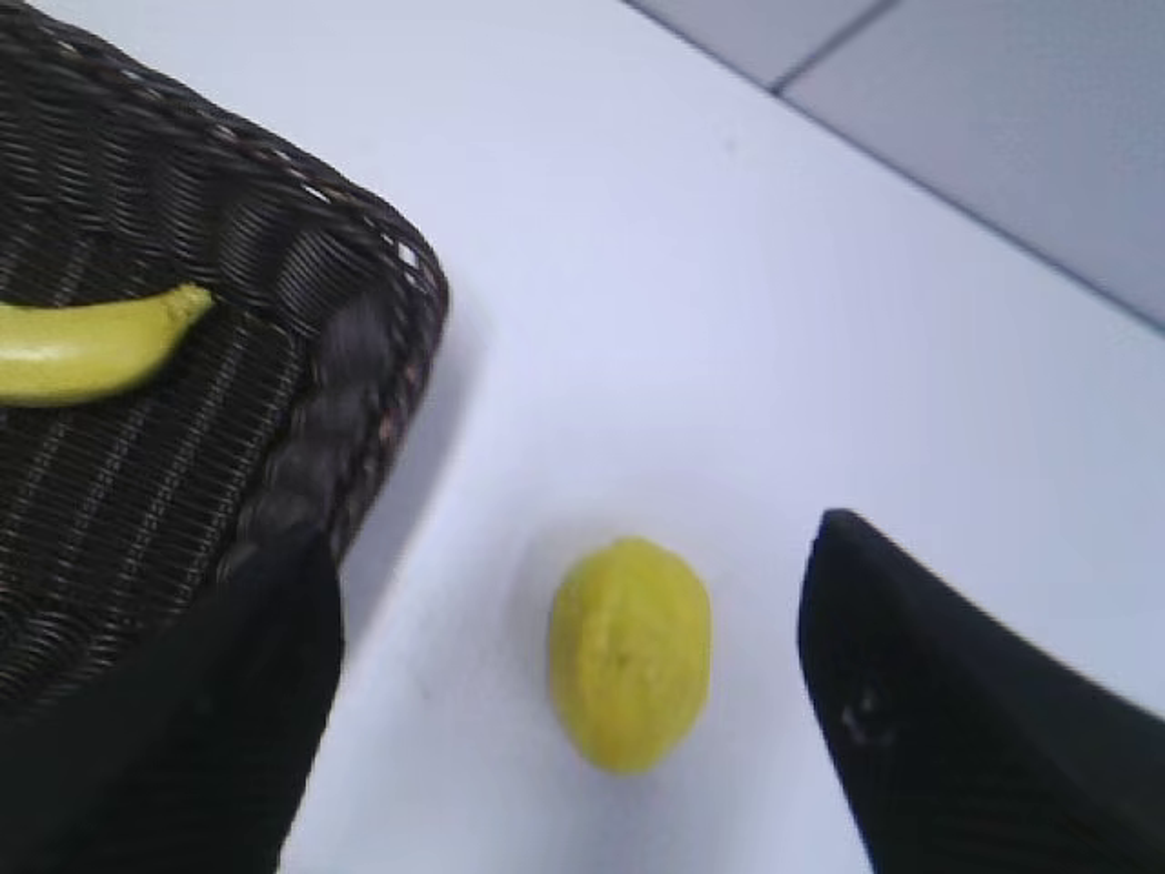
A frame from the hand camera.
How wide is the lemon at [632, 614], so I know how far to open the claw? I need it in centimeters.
Somewhere near 5.7 centimeters.
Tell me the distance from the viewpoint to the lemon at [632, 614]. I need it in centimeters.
Close to 30.5 centimeters.
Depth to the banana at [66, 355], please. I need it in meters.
About 0.306 meters from the camera.
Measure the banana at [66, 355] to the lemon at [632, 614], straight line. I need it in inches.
roughly 8.3 inches
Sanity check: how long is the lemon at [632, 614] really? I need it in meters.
Somewhere around 0.081 meters.
